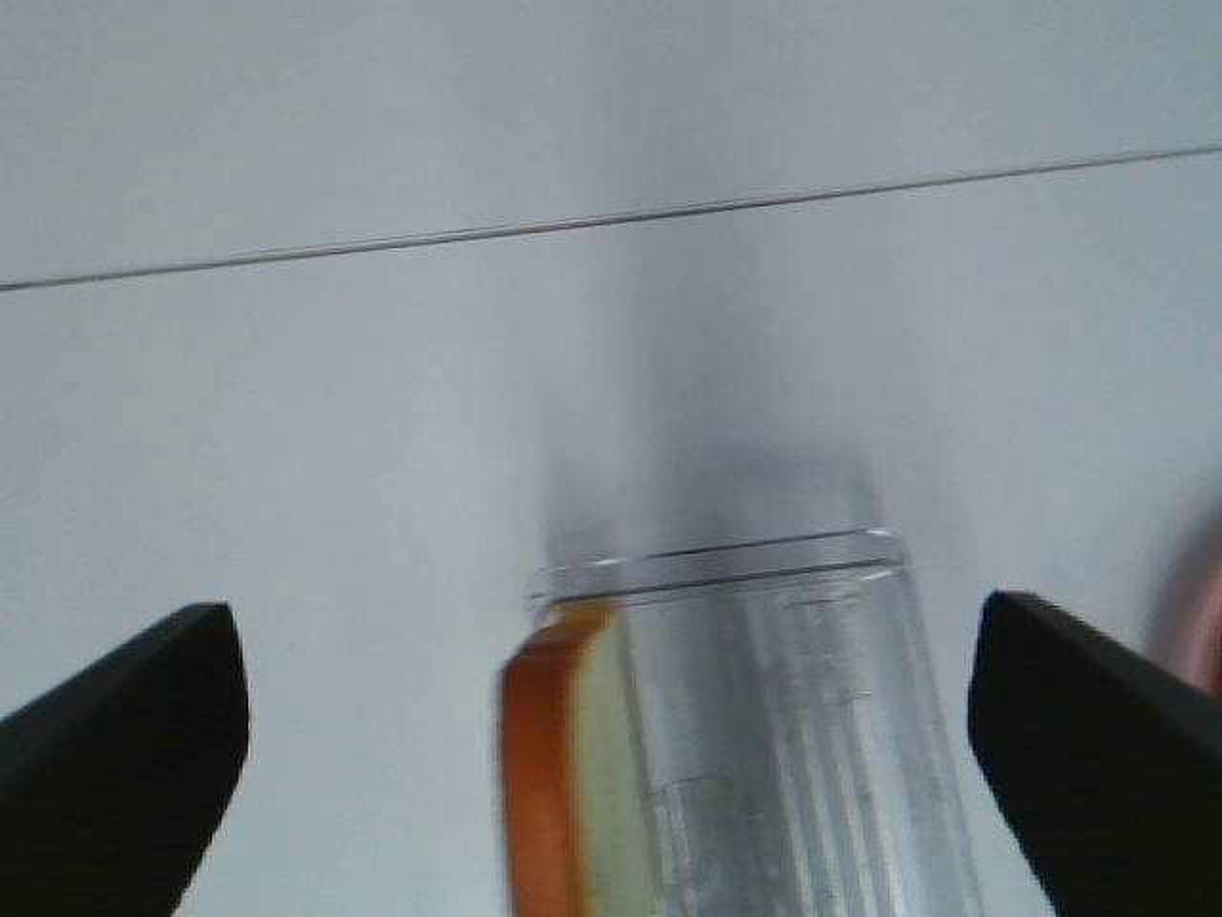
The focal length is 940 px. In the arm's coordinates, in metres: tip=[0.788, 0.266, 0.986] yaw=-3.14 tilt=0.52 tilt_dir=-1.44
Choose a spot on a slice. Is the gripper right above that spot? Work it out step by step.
Slice: pixel (579, 835)
Spot straight below the gripper: (640, 596)
Offset right in the image ~ -0.013 m
Offset up in the image ~ -0.057 m
Image right, in the arm's axes = (cos(yaw), sin(yaw)) = (cos(-3.14), sin(-3.14)) = (-1.000, -0.002)
Image up, in the arm's axes = (-sin(yaw), cos(yaw)) = (0.002, -1.000)
Move = offset right * image right + offset up * image up = -0.013 * (-1.000, -0.002) + (-0.057) * (0.002, -1.000) = (0.013, 0.057) m
Target = tip + move = (0.788, 0.266) + (0.013, 0.057) = (0.801, 0.323) m
Length of the move = sqrt(0.013**2 + 0.057**2) = 0.058 m
Lined up (within 0.02 m)? 0.058 >= 0.02, so no
